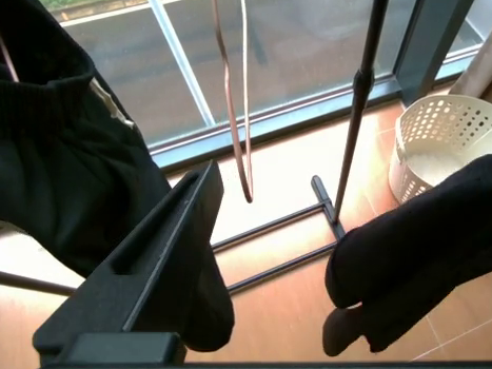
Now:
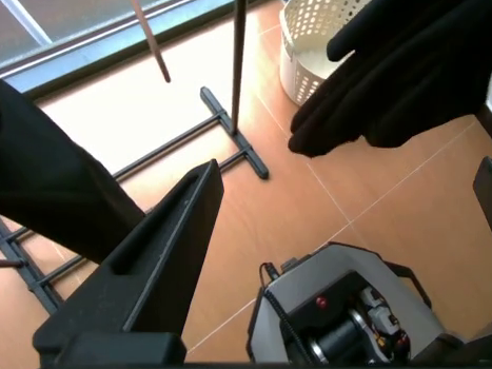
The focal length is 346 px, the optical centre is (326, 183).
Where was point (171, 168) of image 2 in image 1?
[269, 246]
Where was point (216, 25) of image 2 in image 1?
[337, 123]
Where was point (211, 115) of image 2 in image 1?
[316, 202]
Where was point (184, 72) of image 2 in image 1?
[302, 160]
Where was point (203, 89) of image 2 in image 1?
[315, 177]
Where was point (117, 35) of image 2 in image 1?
[255, 125]
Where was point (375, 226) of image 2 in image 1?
[471, 356]
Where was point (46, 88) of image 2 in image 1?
[193, 161]
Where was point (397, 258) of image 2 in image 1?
out of view
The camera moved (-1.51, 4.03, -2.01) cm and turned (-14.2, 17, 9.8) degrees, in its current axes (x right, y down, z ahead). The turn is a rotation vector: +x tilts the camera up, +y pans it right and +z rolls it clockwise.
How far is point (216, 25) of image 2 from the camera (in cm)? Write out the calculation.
In image 1: (337, 123)
Lens distortion: small
Without the rotation = (337, 123) rotated by (14.2, -17, -9.8) degrees = (209, 32)
Disparity in x = 209 - 216 = -7 px, too small to triangulate
Estimated depth ≈ 137.2 cm
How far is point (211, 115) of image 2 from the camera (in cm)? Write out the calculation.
In image 1: (316, 202)
Lens distortion: small
Without the rotation = (316, 202) rotated by (14.2, -17, -9.8) degrees = (204, 125)
Disparity in y = 125 - 115 = 10 px
Pixels from centre = 125 - 183 = -58 px
Depth = (focal length * move down - pixels from centre * move ahead) / disparity = (346 * 4.03 - (-58) * (-2.01)) / 10 = (1394.38 - 116.58) / 10 = 1277.8 / 10 = 127.8 cm
